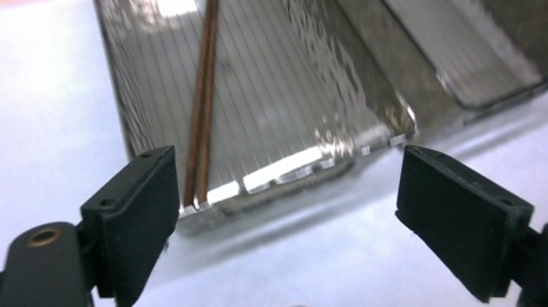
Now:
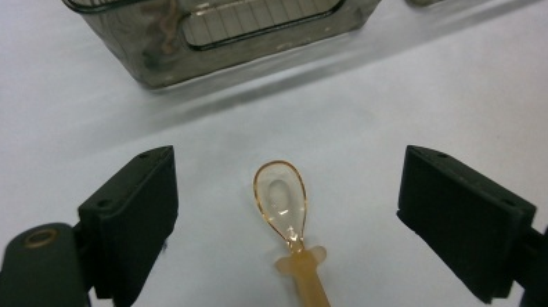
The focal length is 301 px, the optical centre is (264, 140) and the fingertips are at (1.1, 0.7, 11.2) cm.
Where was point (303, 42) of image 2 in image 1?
[313, 186]
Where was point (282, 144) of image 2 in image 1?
[299, 282]
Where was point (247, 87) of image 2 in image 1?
[267, 229]
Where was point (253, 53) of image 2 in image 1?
[271, 199]
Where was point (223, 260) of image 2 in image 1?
out of view
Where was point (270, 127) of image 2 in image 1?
[288, 266]
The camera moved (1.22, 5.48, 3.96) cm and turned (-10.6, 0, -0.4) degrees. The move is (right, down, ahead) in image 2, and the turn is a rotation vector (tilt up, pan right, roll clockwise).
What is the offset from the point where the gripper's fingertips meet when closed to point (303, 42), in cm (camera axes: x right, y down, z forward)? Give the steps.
Match in image 1: (313, 186)
Lens distortion: small
Without the rotation = (313, 186) rotated by (10.6, 0, 0.4) degrees = (312, 130)
Parallax in y = 130 − 42 = 88 px
Pixels from centre = 130 − 140 = -10 px
Depth = (focal length × move down − pixels from centre × move ahead) ÷ parallax = (301 × 5.48 − (-10) × 3.96) ÷ 88 = (1649.48 − (-39.6)) ÷ 88 = 1689.08 ÷ 88 = 19.2 cm
Right of the camera = (x − centre x) × depth ÷ focal length = (303 − 264) × 19.2 ÷ 301 = 2.5 cm
Down from the camera = (y − centre y) × depth ÷ focal length = (42 − 140) × 19.2 ÷ 301 = -6.3 cm
Offset = (right, down, depth) − fingertips = (2.5, -6.3, 19.2) − (1.1, 0.7, 11.2) = (1.4, -7.0, 8.0) cm
Between the fingers? no
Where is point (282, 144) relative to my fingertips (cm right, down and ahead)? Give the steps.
Match in image 1: (299, 282)
Lens distortion: small
Without the rotation = (299, 282) rotated by (10.6, 0, 0.4) degrees = (296, 219)
Parallax in y = 219 − 144 = 75 px
Pixels from centre = 219 − 140 = 79 px
Depth = (focal length × move down − pixels from centre × move ahead) ÷ parallax = (301 × 5.48 − 79 × 3.96) ÷ 75 = (1649.48 − 312.84) ÷ 75 = 1336.64 ÷ 75 = 17.8 cm
Right of the camera = (x − centre x) × depth ÷ focal length = (282 − 264) × 17.8 ÷ 301 = 1.1 cm
Down from the camera = (y − centre y) × depth ÷ focal length = (144 − 140) × 17.8 ÷ 301 = 0.2 cm
Offset = (right, down, depth) − fingertips = (1.1, 0.2, 17.8) − (1.1, 0.7, 11.2) = (0.0, -0.5, 6.6) cm
Between the fingers? no
